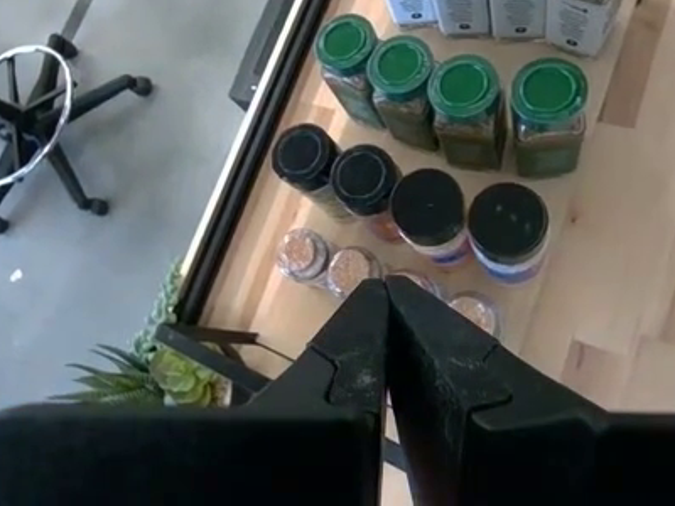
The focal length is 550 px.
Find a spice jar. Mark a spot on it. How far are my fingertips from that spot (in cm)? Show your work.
Where the fingertips would meet: at (379, 302), depth ≈ 11.0 cm
Spice jar: at (466, 91), depth ≈ 34.3 cm
Forward = object depth - fingertip depth = 34.3 - 11.0 = 23.3 cm
Right of the fingertips ≈ 7.6 cm
Down from the fingertips ≈ -9.1 cm
Total distance = sqrt(forward^2 + right^2 + down^2) = sqrt(23.3^2 + 7.6^2 + (-9.1)^2) = 26.1 cm
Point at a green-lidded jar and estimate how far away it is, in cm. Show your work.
Location: (549, 98)
Edges: (513, 118), (584, 118)
Size in pixels = 584 - 513 = 71 px
True size ≈ 4.1 cm
Distance = focal length * true size / size in pixels = 550 * 4.1 / 71 = 31.8 cm
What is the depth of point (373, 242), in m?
0.448
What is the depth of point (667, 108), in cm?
44.2
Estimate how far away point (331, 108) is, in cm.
54.7
